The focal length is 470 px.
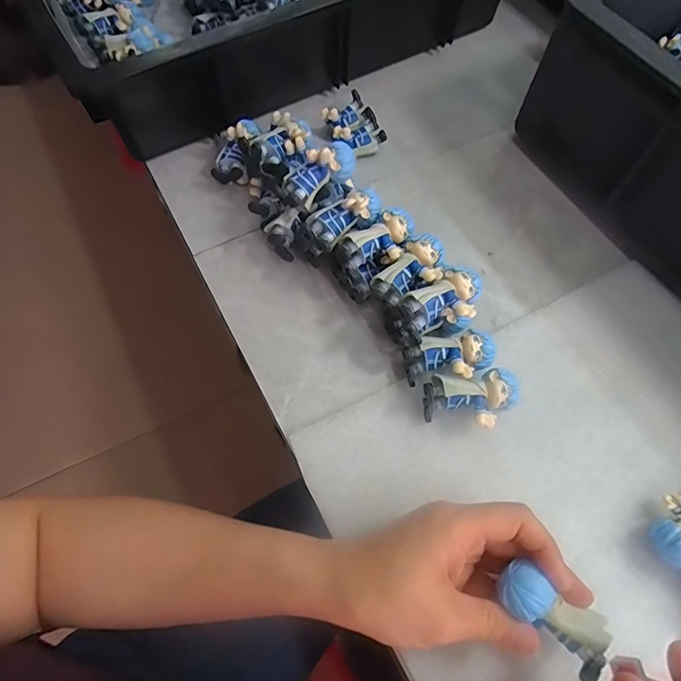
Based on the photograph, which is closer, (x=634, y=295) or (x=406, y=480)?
(x=406, y=480)

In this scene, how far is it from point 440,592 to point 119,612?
18.3 cm

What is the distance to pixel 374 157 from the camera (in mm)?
415

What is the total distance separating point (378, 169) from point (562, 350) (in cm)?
21.3

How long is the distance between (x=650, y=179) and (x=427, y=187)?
0.17 meters

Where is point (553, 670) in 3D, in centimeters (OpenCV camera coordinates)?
(11.6, 18.0, 25.4)

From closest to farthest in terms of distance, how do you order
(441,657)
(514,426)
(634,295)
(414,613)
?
(414,613), (441,657), (514,426), (634,295)

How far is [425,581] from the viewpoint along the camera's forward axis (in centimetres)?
22.0

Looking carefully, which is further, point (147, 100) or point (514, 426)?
point (147, 100)

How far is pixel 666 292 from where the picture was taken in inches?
14.23

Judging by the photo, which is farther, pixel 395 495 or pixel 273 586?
pixel 395 495

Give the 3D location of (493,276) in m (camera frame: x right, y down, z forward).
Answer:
(0.123, -0.051, 0.373)

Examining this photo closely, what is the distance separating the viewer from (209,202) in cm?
39.7

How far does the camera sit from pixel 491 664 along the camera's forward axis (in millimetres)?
257

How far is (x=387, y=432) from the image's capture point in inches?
12.23

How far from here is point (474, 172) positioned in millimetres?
419

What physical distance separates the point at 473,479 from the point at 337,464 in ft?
0.29

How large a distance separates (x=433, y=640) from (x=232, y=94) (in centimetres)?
42.5

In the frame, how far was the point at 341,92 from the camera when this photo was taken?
45.8cm

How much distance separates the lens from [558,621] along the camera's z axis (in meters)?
0.23

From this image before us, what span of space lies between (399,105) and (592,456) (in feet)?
1.15

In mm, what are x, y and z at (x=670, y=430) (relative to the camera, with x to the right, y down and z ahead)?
(224, 61, 316)

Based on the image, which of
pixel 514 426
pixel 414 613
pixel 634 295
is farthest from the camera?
pixel 634 295
